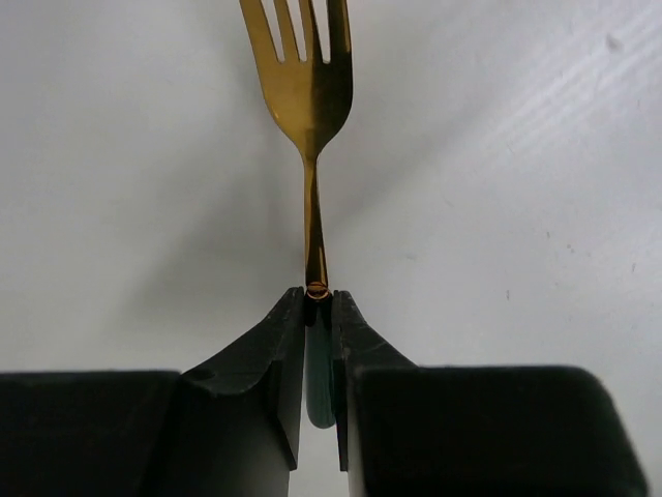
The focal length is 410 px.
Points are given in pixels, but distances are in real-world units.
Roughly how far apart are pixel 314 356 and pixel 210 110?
0.292 ft

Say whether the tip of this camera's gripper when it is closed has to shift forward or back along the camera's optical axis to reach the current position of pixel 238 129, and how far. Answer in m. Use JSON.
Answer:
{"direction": "back", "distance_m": 0.019}

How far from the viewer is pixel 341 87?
0.113 meters

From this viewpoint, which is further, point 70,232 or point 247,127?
point 70,232

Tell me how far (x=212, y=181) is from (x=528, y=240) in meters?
0.118

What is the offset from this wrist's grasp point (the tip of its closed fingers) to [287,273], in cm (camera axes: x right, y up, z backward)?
(-1.3, 0.8, -1.2)

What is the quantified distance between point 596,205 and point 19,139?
200mm

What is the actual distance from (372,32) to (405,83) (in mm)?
17

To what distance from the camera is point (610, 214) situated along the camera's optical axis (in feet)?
0.479

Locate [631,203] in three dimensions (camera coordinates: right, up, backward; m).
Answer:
(0.107, 0.018, -0.144)

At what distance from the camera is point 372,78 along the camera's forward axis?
0.122 meters

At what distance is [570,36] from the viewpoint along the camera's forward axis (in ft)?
0.378

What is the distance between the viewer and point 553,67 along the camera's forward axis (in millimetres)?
120

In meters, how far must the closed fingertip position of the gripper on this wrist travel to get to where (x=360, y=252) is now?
0.024

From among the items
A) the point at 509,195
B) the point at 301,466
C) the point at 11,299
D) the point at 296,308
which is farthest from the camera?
the point at 301,466

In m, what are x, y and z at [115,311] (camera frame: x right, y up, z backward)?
(-0.093, -0.024, -0.172)

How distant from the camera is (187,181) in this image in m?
0.140

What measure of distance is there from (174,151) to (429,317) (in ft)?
0.390

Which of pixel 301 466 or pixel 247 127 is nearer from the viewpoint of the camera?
pixel 247 127

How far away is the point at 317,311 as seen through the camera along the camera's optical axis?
139 mm

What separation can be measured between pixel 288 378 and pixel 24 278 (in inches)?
5.37

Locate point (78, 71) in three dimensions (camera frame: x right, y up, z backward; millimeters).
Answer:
(-77, 55, -121)

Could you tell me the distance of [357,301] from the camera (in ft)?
0.553

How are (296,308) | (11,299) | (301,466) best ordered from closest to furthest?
(296,308), (11,299), (301,466)

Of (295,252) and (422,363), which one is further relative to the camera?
(422,363)

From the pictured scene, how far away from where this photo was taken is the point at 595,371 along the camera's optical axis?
0.628 ft

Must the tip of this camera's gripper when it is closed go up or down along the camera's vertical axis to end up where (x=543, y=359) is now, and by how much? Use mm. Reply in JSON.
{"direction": "down", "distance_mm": 33}
